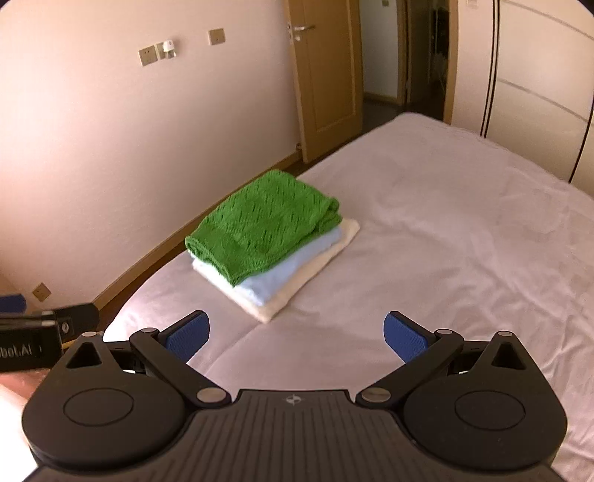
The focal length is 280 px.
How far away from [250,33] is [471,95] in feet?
4.82

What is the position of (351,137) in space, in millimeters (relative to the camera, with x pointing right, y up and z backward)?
(465, 1002, -2214)

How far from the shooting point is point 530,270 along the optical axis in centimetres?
49.8

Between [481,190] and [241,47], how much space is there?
4.416ft

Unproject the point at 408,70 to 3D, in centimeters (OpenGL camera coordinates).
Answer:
(128.7, 211.5, -250.9)

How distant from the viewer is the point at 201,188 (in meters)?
1.48

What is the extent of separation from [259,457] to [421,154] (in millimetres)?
991

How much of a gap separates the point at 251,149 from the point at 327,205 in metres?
1.25

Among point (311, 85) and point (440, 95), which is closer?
point (311, 85)

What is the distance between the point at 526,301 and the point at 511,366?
0.60 m

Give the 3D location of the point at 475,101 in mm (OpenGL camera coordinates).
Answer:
(1230, 1050, -1407)

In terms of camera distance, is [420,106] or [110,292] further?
[420,106]

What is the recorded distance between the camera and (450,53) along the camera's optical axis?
1260 mm

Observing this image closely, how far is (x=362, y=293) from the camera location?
1.723 ft

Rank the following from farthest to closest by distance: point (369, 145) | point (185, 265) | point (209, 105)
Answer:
point (209, 105)
point (369, 145)
point (185, 265)

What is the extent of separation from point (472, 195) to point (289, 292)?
23.03 inches

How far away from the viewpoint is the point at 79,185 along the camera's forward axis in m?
0.93

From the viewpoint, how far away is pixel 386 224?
0.62m

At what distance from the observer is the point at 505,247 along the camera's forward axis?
53.0 centimetres

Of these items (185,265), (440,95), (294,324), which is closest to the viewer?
(294,324)

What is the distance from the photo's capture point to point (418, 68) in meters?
2.61

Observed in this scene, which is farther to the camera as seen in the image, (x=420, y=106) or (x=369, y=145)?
(x=420, y=106)

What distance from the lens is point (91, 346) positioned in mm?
70
